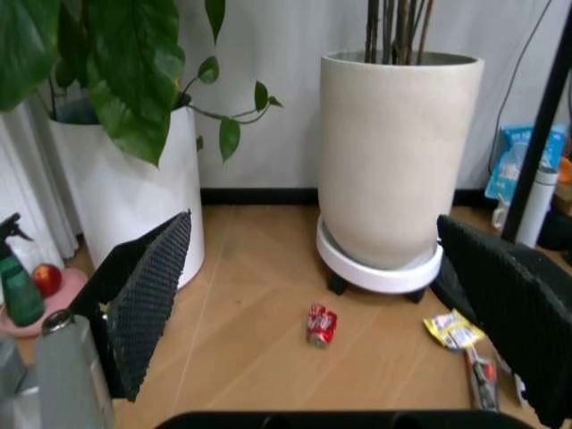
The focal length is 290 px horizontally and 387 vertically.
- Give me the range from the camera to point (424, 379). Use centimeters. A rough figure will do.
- Roughly 69 centimeters.
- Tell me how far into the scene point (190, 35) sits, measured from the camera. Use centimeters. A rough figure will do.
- Roughly 109 centimeters.
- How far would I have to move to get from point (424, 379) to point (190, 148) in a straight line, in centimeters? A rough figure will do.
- Roughly 78 centimeters.
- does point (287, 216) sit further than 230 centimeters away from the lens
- No.
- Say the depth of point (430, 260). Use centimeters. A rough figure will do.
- Roughly 82 centimeters.
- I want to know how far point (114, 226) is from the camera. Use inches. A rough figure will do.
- Roughly 31 inches.
